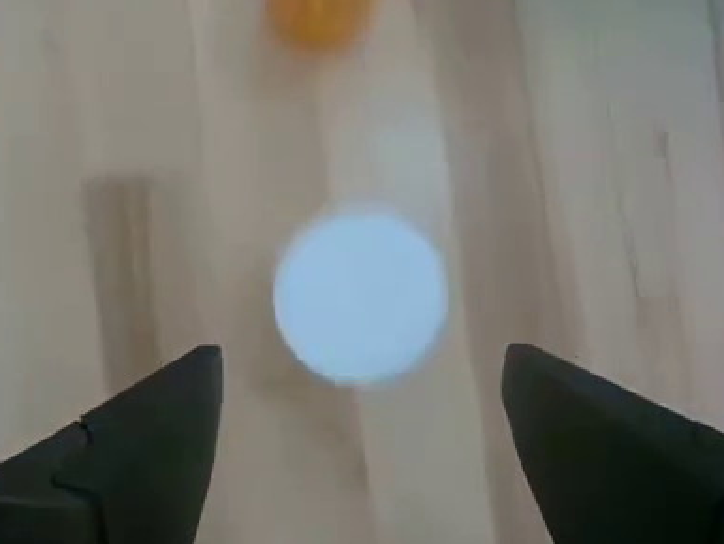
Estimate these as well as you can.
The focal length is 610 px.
Q1. How far are the pincers' tips from the white cap at (362, 277)?
A1. 5.5 cm.

